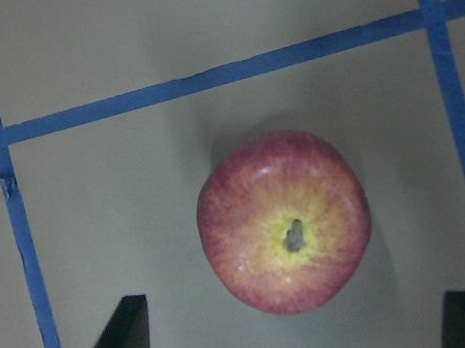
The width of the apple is 7.4 centimeters.
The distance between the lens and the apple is 20.6 centimeters.
